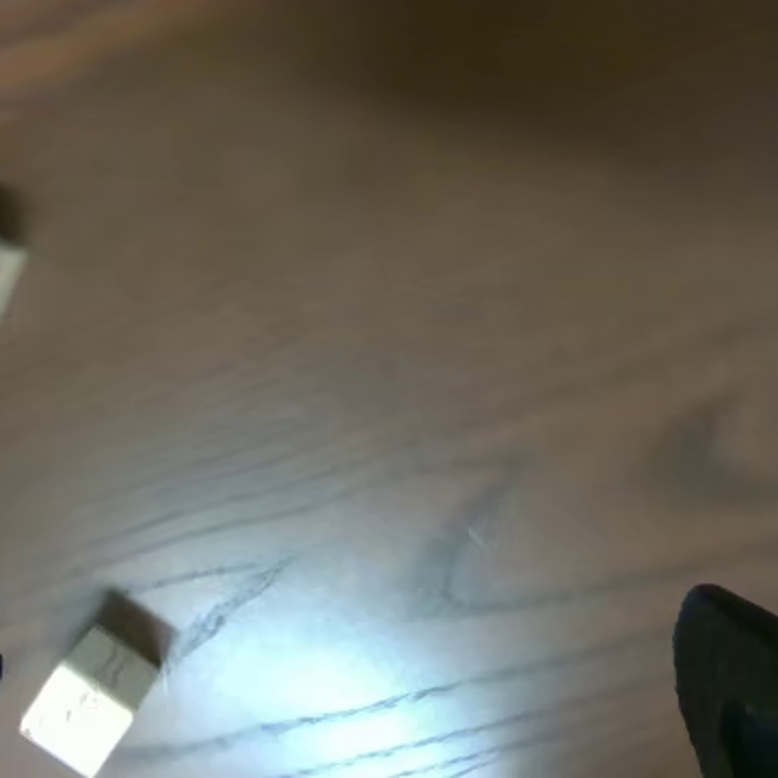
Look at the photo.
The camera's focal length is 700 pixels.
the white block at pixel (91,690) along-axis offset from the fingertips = 3.8 in.
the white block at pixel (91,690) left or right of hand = Left.
